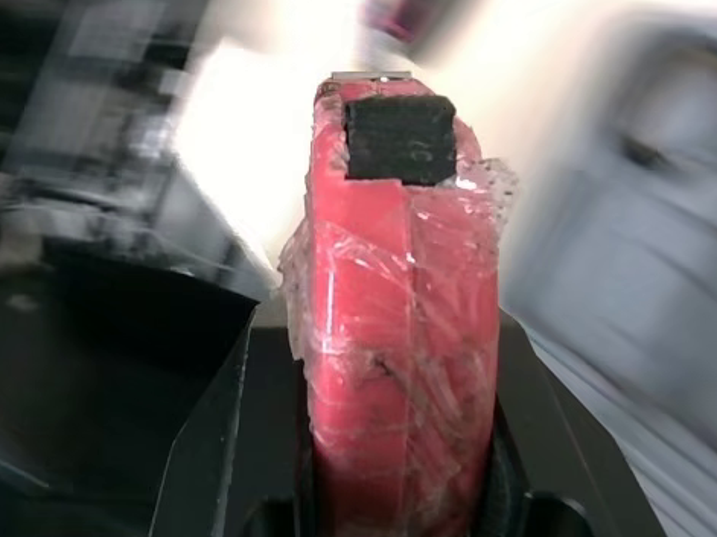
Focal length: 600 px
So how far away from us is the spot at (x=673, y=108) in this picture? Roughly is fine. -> 18 centimetres.
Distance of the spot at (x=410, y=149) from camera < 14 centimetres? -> Yes.
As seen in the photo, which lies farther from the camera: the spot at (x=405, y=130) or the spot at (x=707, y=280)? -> The spot at (x=707, y=280).
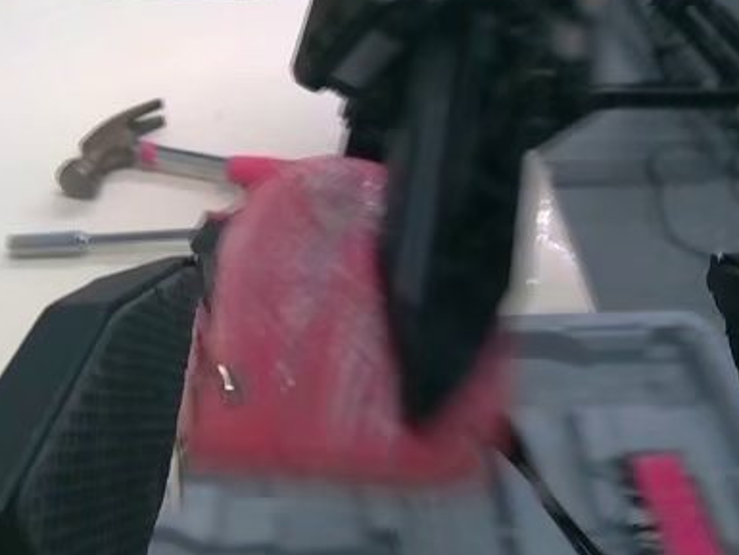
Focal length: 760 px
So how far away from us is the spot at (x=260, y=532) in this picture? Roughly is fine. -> 25 centimetres.
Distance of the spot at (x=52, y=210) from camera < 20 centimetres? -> No.
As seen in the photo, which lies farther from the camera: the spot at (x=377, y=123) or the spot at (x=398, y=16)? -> The spot at (x=377, y=123).
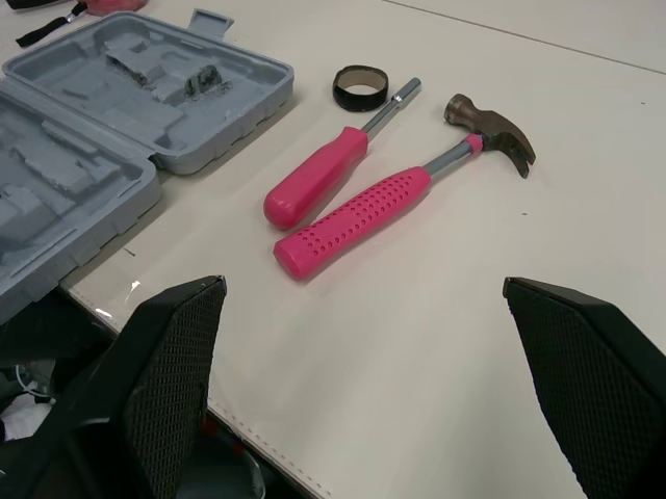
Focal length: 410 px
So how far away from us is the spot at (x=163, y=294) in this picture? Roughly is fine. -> 8 centimetres.
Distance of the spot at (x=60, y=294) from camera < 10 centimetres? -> No.
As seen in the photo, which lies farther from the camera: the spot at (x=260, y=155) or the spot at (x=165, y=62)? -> The spot at (x=165, y=62).
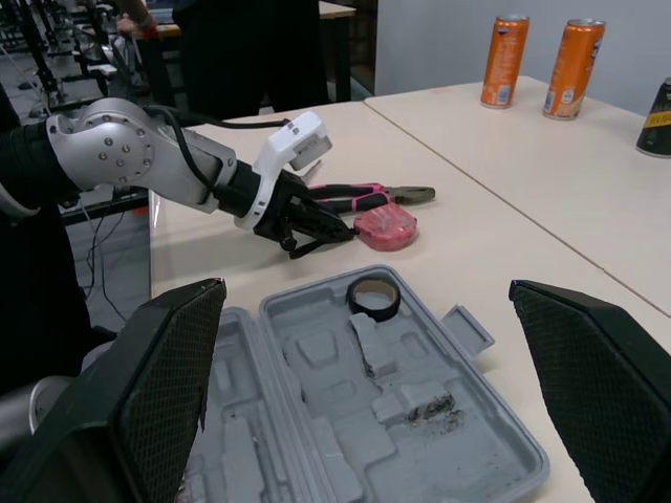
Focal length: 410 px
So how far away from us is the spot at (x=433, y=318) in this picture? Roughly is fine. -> 31 centimetres.
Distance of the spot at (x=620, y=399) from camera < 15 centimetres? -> Yes.
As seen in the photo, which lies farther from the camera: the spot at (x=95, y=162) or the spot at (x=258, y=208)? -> The spot at (x=258, y=208).
